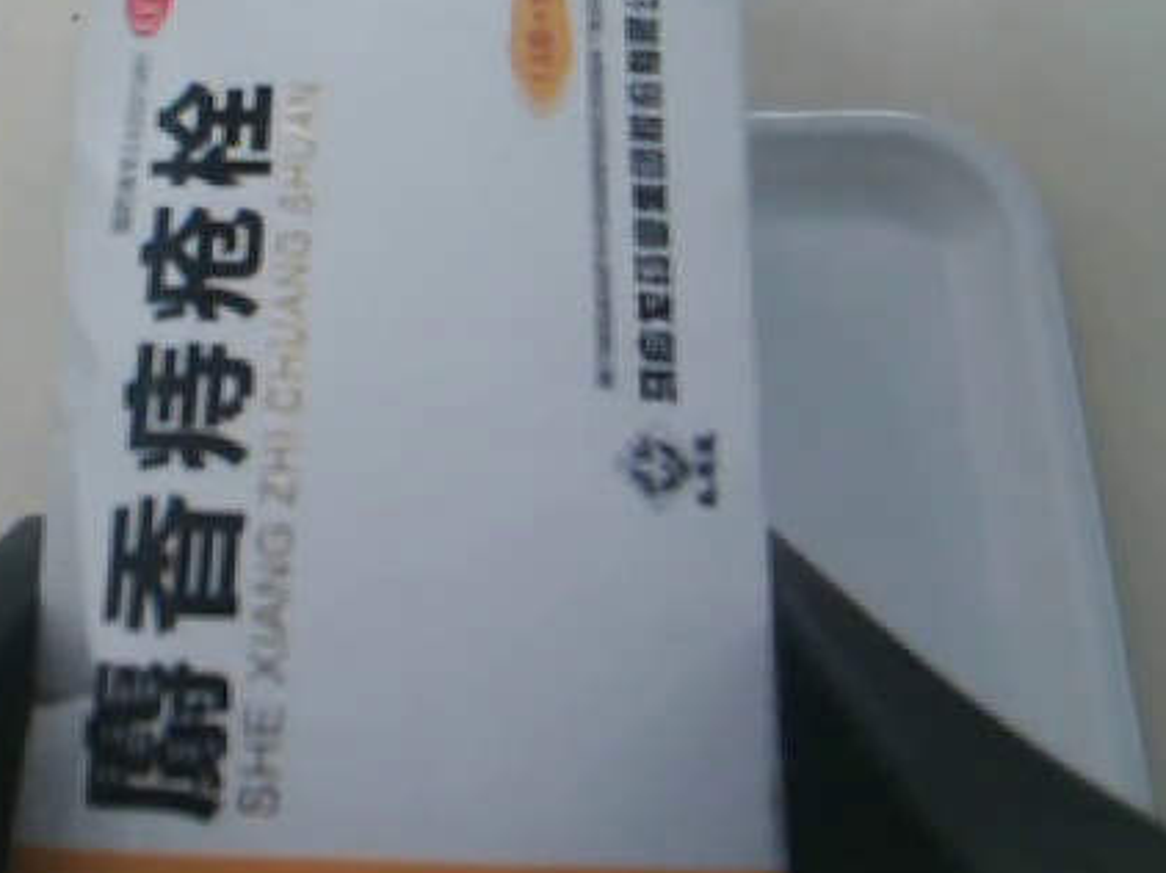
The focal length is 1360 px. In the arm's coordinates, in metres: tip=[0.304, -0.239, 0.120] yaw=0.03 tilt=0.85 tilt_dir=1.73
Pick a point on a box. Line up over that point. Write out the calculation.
Box: pixel (484, 733)
Where the gripper would land: (518, 797)
Error right in the image ≈ 0.008 m (measured in the arm's xy plane; from this camera angle, the point appears left of the landing spot)
Error up in the image ≈ -0.014 m (measured in the arm's xy plane; from this camera angle, the point appears above the landing spot)
Image right, in the arm's axes = (cos(yaw), sin(yaw)) = (cos(0.03), sin(0.03)) = (1.000, 0.030)
Image up, in the arm's axes = (-sin(yaw), cos(yaw)) = (-0.030, 1.000)
Move = error right × image right + error up × image up = 0.008 × (1.000, 0.030) + (-0.014) × (-0.030, 1.000) = (0.008, -0.014) m
Goal = tip + move = (0.304, -0.239) + (0.008, -0.014) = (0.312, -0.253) m
Length of the move = √(0.008² + (-0.014)²) = 0.016 m
Lined up to begin with (within 0.02 m)? 0.016 < 0.02, so yes
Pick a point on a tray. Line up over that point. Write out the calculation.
Tray: pixel (926, 448)
Where the gripper would land: (518, 797)
Error right in the image ≈ 0.080 m
Error up in the image ≈ 0.061 m
Image right, in the arm's axes = (cos(yaw), sin(yaw)) = (cos(0.03), sin(0.03)) = (1.000, 0.030)
Image up, in the arm's axes = (-sin(yaw), cos(yaw)) = (-0.030, 1.000)
Move = error right × image right + error up × image up = 0.080 × (1.000, 0.030) + 0.061 × (-0.030, 1.000) = (0.078, 0.063) m
Goal = tip + move = (0.304, -0.239) + (0.078, 0.063) = (0.382, -0.176) m
Length of the move = √(0.078² + 0.063²) = 0.100 m
Lined up to begin with (within 0.02 m)? 0.100 ≥ 0.02, so no
